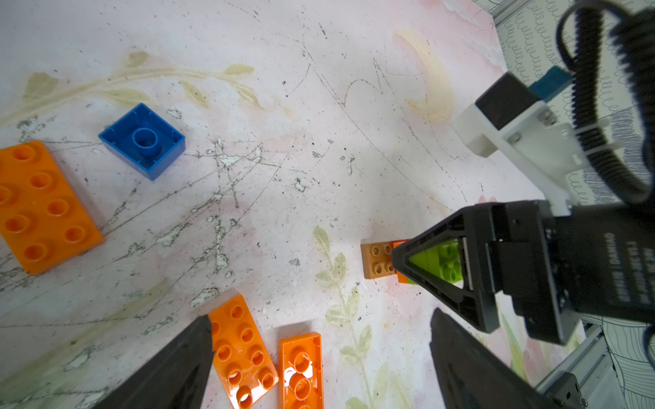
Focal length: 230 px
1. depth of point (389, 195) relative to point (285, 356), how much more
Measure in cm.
10.0 cm.
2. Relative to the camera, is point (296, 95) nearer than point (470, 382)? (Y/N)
N.
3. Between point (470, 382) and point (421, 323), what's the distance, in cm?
19.9 cm.
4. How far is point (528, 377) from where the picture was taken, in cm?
32.2 cm.
